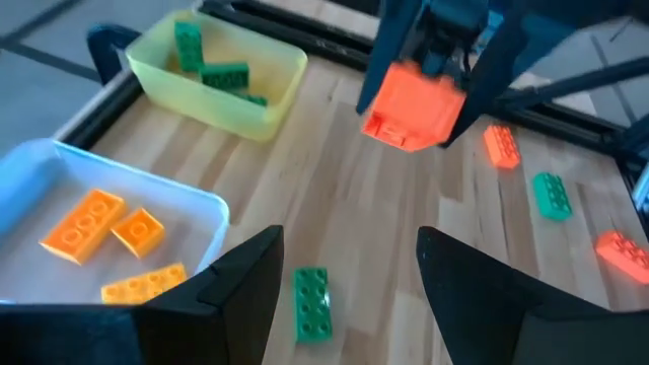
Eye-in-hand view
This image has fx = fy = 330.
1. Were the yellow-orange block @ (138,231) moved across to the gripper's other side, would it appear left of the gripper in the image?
no
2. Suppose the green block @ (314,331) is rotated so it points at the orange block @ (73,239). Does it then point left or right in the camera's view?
left
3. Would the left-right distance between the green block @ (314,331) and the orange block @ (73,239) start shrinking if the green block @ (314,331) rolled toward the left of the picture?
yes
